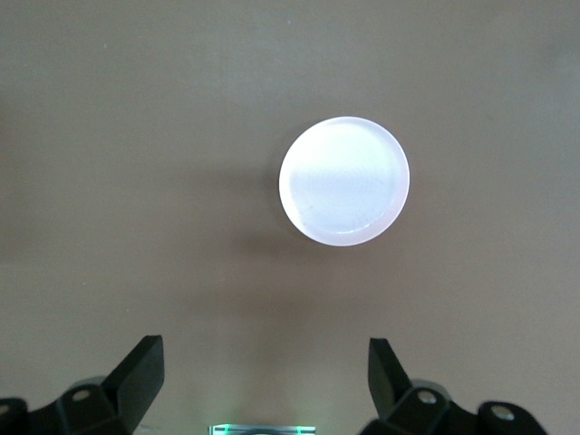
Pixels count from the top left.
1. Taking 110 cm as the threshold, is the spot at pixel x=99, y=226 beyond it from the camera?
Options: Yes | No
No
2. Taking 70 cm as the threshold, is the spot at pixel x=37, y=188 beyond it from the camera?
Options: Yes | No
No
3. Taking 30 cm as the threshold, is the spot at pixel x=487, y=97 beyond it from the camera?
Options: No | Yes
Yes
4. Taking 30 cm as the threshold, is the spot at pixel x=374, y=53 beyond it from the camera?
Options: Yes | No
Yes
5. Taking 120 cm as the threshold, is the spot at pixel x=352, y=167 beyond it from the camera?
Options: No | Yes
No
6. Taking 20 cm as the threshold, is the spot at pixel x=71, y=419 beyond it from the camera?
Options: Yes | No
No
